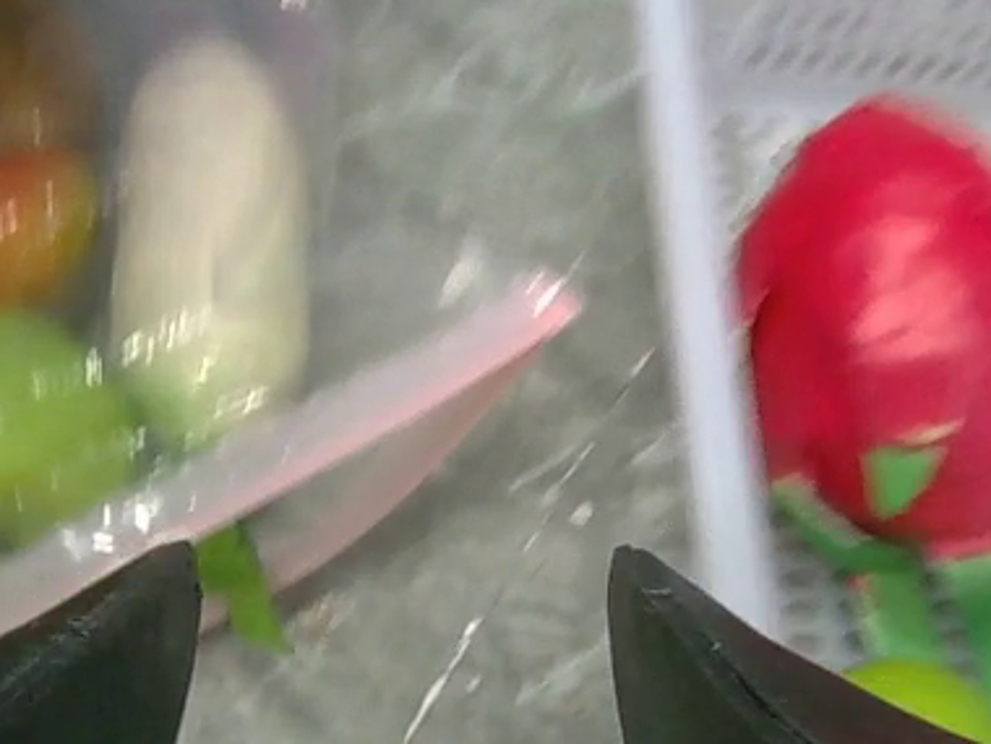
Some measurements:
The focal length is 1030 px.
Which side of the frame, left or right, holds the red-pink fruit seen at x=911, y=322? Right.
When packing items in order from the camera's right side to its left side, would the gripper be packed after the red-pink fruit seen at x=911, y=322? Yes.
